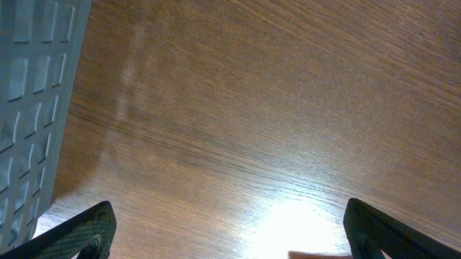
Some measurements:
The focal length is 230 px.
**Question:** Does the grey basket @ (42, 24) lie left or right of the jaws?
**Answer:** Left.

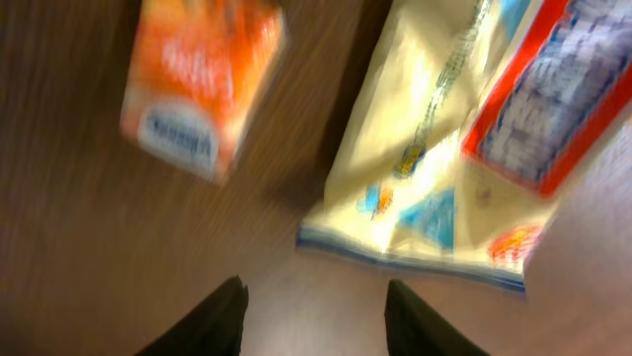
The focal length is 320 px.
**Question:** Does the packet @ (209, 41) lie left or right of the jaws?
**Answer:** Left.

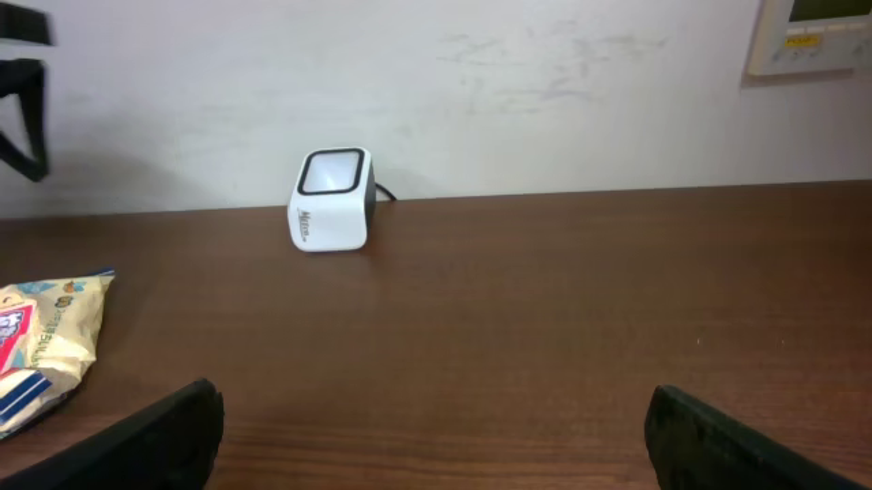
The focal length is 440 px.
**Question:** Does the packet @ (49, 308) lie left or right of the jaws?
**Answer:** Left.

